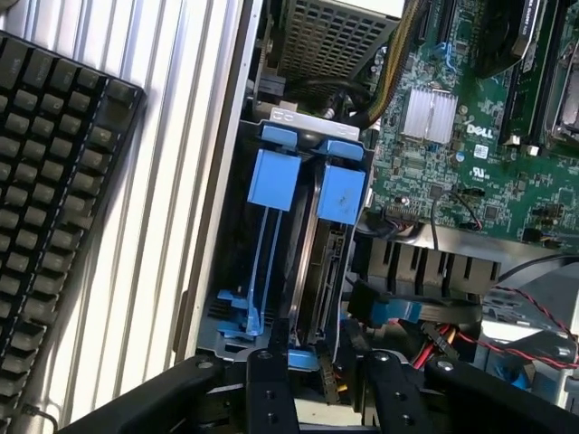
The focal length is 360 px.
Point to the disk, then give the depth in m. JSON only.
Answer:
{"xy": [323, 279], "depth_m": 0.181}

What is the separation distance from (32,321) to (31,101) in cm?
17.7

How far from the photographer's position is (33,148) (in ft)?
0.897

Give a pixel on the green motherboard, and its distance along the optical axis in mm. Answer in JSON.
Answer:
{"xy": [479, 136], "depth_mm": 328}

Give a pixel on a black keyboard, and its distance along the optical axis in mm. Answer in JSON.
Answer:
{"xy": [54, 182], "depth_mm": 279}

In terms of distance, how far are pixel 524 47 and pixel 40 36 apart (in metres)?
0.390

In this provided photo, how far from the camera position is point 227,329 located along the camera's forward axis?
0.653ft

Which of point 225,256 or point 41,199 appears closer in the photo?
point 225,256

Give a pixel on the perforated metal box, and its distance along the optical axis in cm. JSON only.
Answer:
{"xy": [334, 40], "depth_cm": 19.6}

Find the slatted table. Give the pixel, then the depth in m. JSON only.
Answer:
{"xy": [181, 136], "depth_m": 0.321}

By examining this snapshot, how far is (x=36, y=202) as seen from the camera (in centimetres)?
27.9

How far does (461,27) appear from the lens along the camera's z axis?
32.1cm

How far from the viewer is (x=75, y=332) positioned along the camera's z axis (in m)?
0.321

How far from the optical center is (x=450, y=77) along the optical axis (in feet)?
1.055

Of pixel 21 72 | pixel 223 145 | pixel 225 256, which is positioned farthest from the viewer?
pixel 21 72

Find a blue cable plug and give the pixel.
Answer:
(389, 308)

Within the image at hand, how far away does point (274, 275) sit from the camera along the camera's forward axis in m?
0.216

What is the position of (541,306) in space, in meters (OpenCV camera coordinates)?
(0.197, 0.067, 0.275)

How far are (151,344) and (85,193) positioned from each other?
0.149 metres

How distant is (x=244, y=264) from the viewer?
21.0 cm

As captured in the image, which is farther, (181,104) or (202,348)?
(181,104)

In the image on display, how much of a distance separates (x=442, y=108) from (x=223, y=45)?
0.205 metres

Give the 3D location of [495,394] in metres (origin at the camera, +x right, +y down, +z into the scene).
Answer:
(0.050, 0.042, 0.085)
